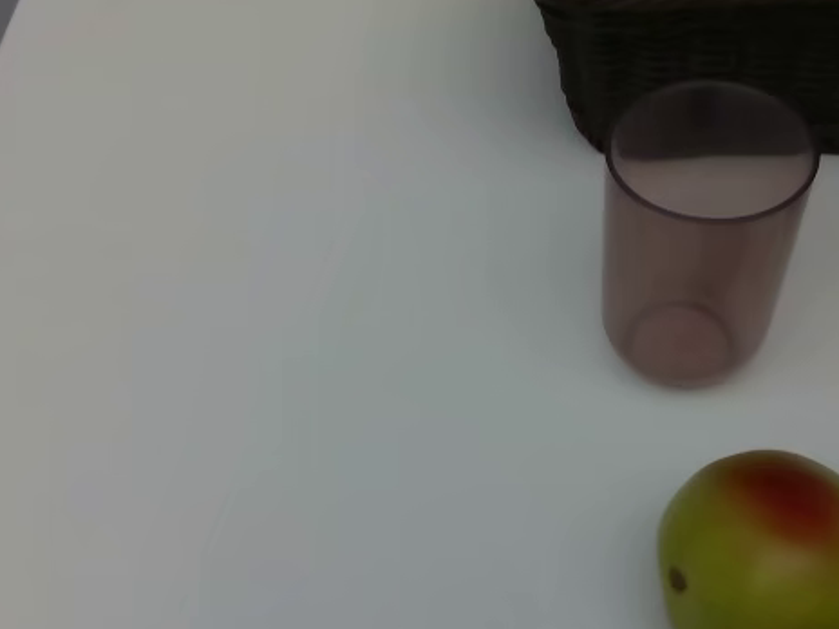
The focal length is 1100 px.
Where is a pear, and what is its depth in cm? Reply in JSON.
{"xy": [791, 559], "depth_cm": 31.7}
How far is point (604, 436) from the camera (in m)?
0.420
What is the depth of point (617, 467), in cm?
41.3
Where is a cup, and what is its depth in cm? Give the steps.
Pixel: (715, 161)
Edge pixels: (643, 377), (735, 84)
Apparent size = √((735 - 643)² + (377 - 84)²) = 307 px
True size ≈ 11.1 cm
Distance from the camera = focal length · true size / apparent size = 1100 · 11.1 / 307 = 39.8 cm
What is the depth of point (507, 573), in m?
0.388
